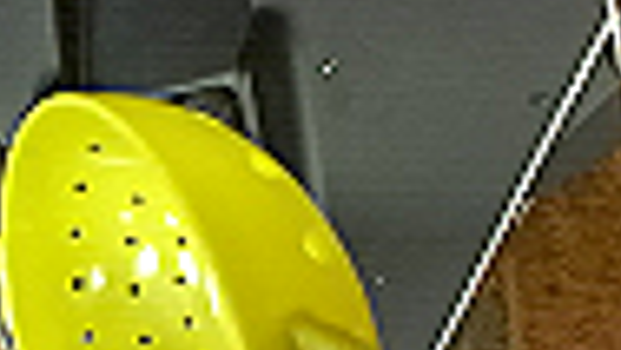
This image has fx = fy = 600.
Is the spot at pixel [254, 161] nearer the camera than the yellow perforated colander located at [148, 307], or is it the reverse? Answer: The spot at pixel [254, 161].
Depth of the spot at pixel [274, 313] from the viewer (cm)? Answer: ~12.9 cm.
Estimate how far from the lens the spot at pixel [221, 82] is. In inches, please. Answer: ~18.8 in.
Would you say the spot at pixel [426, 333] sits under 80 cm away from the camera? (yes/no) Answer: Yes.
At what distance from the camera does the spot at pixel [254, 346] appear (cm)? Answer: ~12.2 cm.
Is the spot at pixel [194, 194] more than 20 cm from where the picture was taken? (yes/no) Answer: No.
